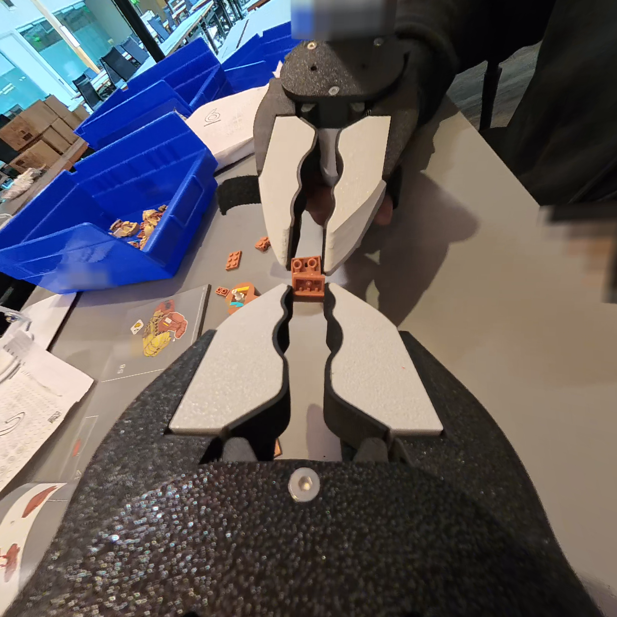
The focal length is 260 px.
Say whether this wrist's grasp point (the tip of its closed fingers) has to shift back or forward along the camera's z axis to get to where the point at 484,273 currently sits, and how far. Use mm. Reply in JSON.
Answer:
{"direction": "forward", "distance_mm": 35}

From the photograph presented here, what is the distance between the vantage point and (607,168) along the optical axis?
16.2cm

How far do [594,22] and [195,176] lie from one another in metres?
0.38

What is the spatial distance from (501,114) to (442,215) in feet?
5.41

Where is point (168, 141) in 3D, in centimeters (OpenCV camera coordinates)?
(-20.1, -24.1, 37.3)

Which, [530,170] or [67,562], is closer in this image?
[67,562]

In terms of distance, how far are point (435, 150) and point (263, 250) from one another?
0.662 ft

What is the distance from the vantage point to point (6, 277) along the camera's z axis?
53.21 inches

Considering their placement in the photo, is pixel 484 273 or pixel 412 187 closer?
pixel 484 273

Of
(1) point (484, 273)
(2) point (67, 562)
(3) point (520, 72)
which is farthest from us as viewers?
(3) point (520, 72)

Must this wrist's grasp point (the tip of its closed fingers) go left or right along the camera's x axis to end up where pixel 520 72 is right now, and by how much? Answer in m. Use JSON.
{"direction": "right", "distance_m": 1.138}

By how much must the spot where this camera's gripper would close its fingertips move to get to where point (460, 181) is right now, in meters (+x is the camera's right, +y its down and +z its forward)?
(0.134, -0.101, 0.084)

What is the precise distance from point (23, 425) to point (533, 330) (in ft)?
1.53

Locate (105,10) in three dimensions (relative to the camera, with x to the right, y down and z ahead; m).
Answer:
(-3.725, -5.457, 4.744)

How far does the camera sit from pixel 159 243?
29.6cm

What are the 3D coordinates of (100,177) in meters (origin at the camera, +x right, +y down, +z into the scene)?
(-0.359, -0.226, 0.447)

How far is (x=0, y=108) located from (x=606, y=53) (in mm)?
6860

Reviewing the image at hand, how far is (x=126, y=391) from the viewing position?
25.3cm

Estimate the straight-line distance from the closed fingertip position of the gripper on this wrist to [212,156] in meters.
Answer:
0.35

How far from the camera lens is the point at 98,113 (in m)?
0.62

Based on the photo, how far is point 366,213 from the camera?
13.2 cm

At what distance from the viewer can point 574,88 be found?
19.0 cm

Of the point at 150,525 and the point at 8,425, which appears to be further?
the point at 8,425

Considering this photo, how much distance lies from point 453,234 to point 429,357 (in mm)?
160

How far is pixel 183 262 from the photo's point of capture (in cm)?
34.2

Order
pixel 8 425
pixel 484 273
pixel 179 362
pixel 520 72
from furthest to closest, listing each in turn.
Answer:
pixel 520 72, pixel 8 425, pixel 484 273, pixel 179 362

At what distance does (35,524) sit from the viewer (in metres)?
0.17
